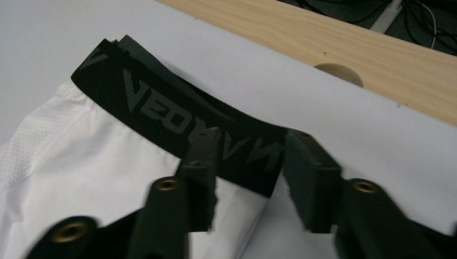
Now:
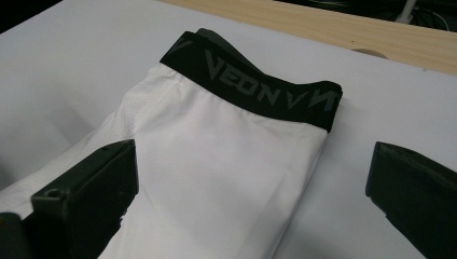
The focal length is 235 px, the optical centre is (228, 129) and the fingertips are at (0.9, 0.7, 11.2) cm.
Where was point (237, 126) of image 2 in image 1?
[159, 176]
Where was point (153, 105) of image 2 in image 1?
[55, 138]
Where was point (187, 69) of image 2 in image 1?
[99, 94]
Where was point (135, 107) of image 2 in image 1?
[33, 138]
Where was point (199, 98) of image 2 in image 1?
[115, 134]
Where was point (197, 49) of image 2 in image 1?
[113, 68]
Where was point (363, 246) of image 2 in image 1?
out of view
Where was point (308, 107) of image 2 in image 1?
[246, 163]
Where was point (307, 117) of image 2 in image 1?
[243, 176]
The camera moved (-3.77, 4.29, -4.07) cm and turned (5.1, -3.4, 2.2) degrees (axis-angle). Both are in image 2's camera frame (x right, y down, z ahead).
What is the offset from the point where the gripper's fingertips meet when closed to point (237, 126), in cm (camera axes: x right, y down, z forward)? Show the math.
Same point in image 1: (159, 176)
Lens distortion: small
With the camera's turn undone = (159, 176) rotated by (-5.1, 3.4, -2.2) degrees = (175, 200)
Disparity in y = 200 - 126 = 74 px
Pixels from centre = 200 - 129 = 71 px
Depth = (focal length * move down - pixels from centre * move ahead) / disparity = (235 * 4.29 - 71 * (-4.07)) / 74 = (1008.15 - (-288.97)) / 74 = 1297.12 / 74 = 17.5 cm
Right of the camera = (x - centre x) * depth / focal length = (237 - 228) * 17.5 / 235 = 0.7 cm
Down from the camera = (y - centre y) * depth / focal length = (126 - 129) * 17.5 / 235 = -0.2 cm
Offset = (right, down, depth) - fingertips = (0.7, -0.2, 17.5) - (0.9, 0.7, 11.2) = (-0.2, -0.9, 6.3) cm
If I closed now, would that point be between the fingertips? no
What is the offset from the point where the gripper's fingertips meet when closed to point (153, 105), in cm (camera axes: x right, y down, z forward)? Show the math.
Same point in image 1: (55, 138)
Lens distortion: small
With the camera's turn undone = (55, 138) rotated by (-5.1, 3.4, -2.2) degrees = (75, 164)
Disparity in x = 75 - 153 = -78 px
Pixels from centre = 75 - 228 = -153 px
Depth = (focal length * move right - pixels from centre * move ahead) / disparity = (235 * (-3.77) - (-153) * (-4.07)) / (-78) = (-885.95 - 622.71) / (-78) = -1508.66 / (-78) = 19.3 cm
Right of the camera = (x - centre x) * depth / focal length = (153 - 228) * 19.3 / 235 = -6.2 cm
Down from the camera = (y - centre y) * depth / focal length = (105 - 129) * 19.3 / 235 = -2.0 cm
Offset = (right, down, depth) - fingertips = (-6.2, -2.0, 19.3) - (0.9, 0.7, 11.2) = (-7.1, -2.7, 8.1) cm
If I closed now, would that point be between the fingertips? no
